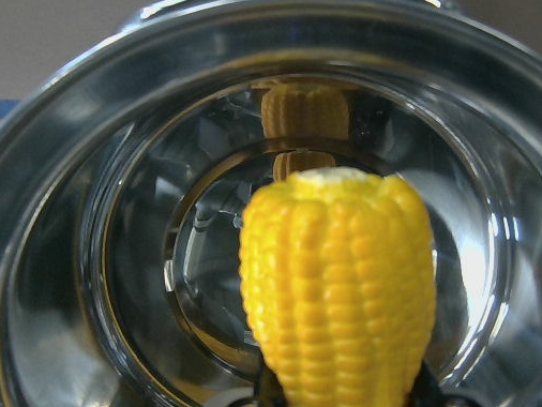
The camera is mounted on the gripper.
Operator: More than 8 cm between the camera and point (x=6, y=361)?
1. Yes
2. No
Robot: 1
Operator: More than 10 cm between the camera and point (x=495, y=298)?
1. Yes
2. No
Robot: 1
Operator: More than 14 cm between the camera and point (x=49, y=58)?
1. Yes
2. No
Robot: 1
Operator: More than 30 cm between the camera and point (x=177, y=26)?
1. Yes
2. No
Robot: 2
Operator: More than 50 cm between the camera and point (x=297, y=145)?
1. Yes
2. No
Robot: 2
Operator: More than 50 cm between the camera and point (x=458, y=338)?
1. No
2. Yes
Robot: 1
